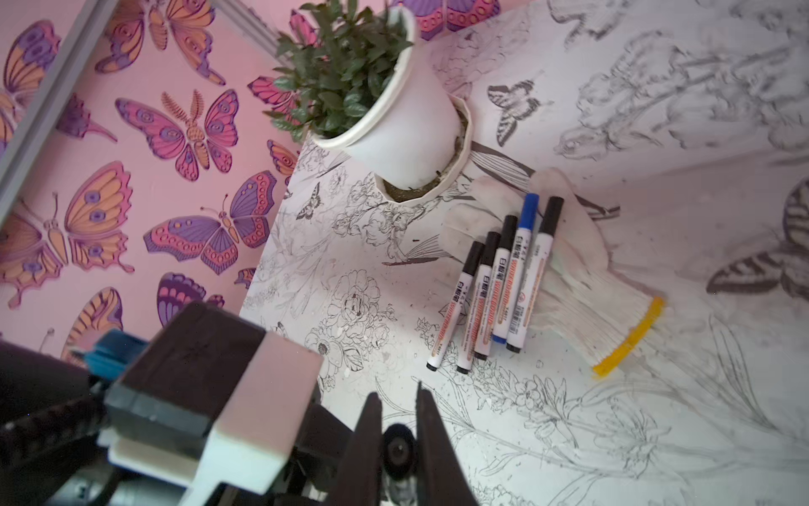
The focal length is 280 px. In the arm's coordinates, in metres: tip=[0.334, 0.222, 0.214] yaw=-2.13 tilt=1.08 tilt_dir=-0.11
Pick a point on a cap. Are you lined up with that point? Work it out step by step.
Cap: at (398, 447)
Going straight down, the gripper lands at: (551, 404)
Gap right in the image ≈ 0.007 m (as if seen from straight overhead; perspective puts the point's pixel left of the landing spot)
Gap up in the image ≈ -0.009 m
Image right, in the arm's axes = (cos(yaw), sin(yaw)) = (cos(-2.13), sin(-2.13)) = (-0.531, -0.848)
Image up, in the arm's axes = (-sin(yaw), cos(yaw)) = (0.848, -0.531)
Move = gap right * image right + gap up * image up = 0.007 * (-0.531, -0.848) + (-0.009) * (0.848, -0.531) = (-0.011, -0.001) m
Target = tip + move = (0.334, 0.222) + (-0.011, -0.001) = (0.323, 0.221) m
Distance to move = sqrt((-0.011)^2 + (-0.001)^2) = 0.011 m
Lined up (within 0.02 m)? 0.011 < 0.02, so yes
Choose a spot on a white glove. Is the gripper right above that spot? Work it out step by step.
White glove: at (604, 298)
Going straight down, the gripper lands at: (551, 404)
Gap right in the image ≈ 0.057 m
Gap up in the image ≈ 0.071 m
Image right, in the arm's axes = (cos(yaw), sin(yaw)) = (cos(-2.13), sin(-2.13)) = (-0.531, -0.848)
Image up, in the arm's axes = (-sin(yaw), cos(yaw)) = (0.848, -0.531)
Move = gap right * image right + gap up * image up = 0.057 * (-0.531, -0.848) + 0.071 * (0.848, -0.531) = (0.030, -0.086) m
Target = tip + move = (0.334, 0.222) + (0.030, -0.086) = (0.364, 0.136) m
Distance to move = sqrt(0.030^2 + (-0.086)^2) = 0.091 m
Lined up (within 0.02 m)? 0.091 >= 0.02, so no
